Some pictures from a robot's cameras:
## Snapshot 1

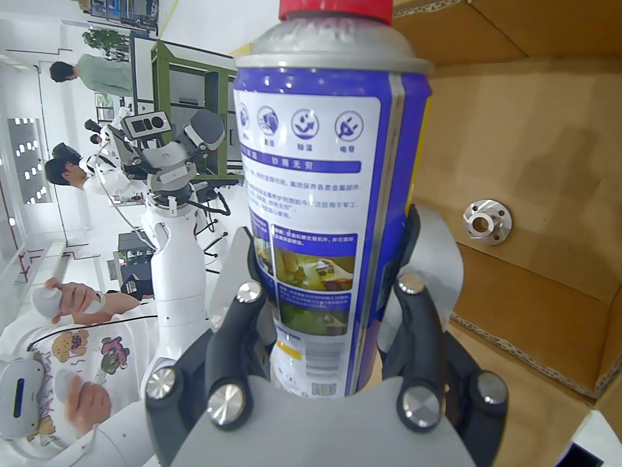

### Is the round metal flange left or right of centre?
right

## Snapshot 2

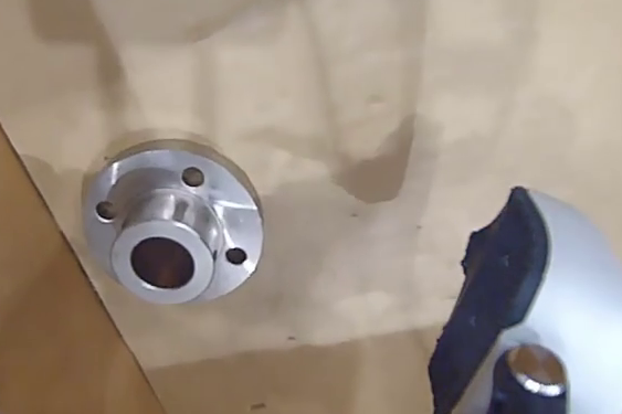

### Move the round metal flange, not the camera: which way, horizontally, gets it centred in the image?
right

